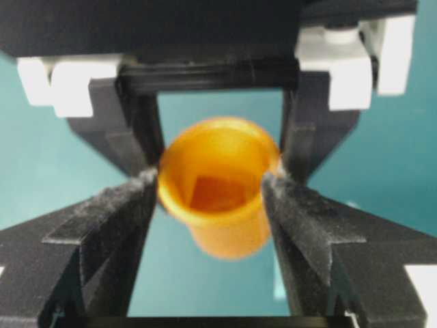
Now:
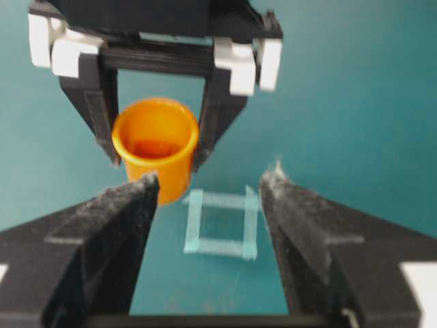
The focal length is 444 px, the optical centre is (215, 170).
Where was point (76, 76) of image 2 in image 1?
[90, 113]
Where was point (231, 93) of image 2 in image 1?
[331, 108]
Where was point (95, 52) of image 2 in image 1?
[113, 75]
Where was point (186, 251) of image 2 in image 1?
[275, 299]
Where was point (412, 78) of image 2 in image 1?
out of view
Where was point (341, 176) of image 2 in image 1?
out of view
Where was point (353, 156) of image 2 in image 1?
out of view
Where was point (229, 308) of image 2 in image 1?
out of view
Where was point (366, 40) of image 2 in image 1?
out of view
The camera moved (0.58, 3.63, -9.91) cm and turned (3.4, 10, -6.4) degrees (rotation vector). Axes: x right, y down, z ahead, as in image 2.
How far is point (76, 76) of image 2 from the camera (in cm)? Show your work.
In image 1: (90, 113)
Lens distortion: small
Without the rotation = (90, 113) rotated by (-3.4, -10, 6.4) degrees = (9, 118)
Disparity in x = 9 − 76 = -67 px
Pixels from centre = 9 − 215 = -206 px
Depth = (focal length × move right − pixels from centre × move ahead) ÷ disparity = (444 × 0.58 − (-206) × (-9.91)) ÷ (-67) = (257.52 − 2041.46) ÷ (-67) = -1783.94 ÷ (-67) = 26.6 cm
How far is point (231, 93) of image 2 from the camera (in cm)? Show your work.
In image 1: (331, 108)
Lens distortion: small
Without the rotation = (331, 108) rotated by (-3.4, -10, 6.4) degrees = (255, 145)
Disparity in y = 145 − 93 = 52 px
Pixels from centre = 145 − 170 = -25 px
Depth = (focal length × move down − pixels from centre × move ahead) ÷ disparity = (444 × 3.63 − (-25) × (-9.91)) ÷ 52 = (1611.72 − 247.75) ÷ 52 = 1363.97 ÷ 52 = 26.2 cm
